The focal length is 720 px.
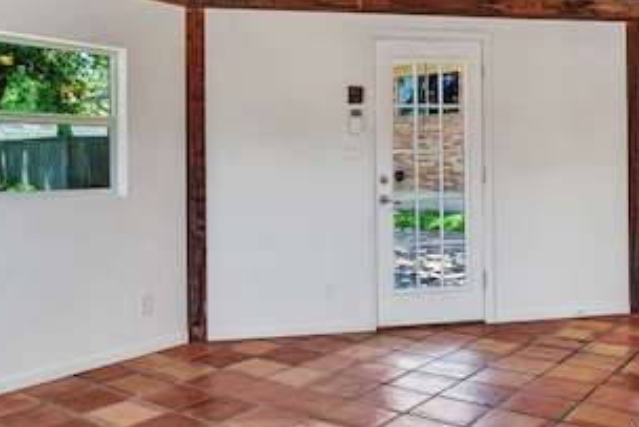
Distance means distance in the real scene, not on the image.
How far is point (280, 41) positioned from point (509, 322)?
8.13ft

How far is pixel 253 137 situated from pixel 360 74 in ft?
2.74

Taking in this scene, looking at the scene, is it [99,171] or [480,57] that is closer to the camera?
[99,171]

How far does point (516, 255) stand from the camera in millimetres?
5070

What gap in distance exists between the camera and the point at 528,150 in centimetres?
503

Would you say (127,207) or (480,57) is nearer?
(127,207)

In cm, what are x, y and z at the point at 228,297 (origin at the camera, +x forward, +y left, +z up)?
(460, 58, -53)

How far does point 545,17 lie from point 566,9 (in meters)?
0.16

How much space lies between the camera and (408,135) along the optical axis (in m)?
4.85

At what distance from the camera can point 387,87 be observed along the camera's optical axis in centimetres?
479

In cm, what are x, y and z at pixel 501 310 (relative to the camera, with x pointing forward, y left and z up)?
(505, -126, -66)

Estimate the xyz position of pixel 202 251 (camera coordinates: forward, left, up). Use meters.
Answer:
(4.52, 0.73, -0.23)

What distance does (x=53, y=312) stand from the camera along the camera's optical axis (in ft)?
12.4

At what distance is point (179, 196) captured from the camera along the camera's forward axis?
4.43 meters

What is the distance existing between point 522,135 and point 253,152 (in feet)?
6.24

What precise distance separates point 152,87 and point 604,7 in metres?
3.20

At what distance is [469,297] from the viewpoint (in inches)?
198

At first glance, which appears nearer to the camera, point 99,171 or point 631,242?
point 99,171

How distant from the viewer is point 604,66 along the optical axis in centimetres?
512

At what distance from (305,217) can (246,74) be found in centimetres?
99

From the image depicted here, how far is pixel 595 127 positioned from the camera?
513cm
